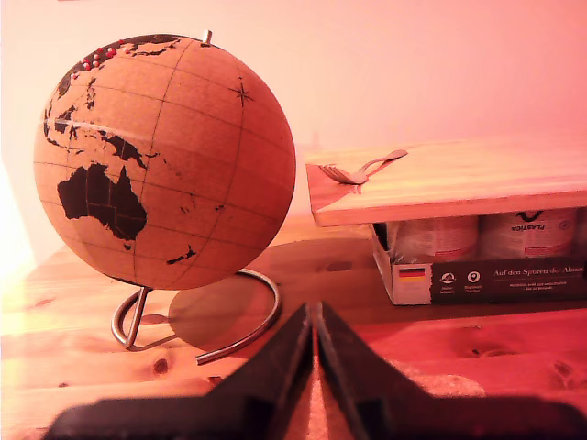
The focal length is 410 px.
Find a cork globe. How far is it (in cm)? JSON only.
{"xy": [166, 155], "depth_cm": 32.8}
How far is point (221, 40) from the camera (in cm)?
64.5
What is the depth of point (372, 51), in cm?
65.3
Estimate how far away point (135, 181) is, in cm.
33.1
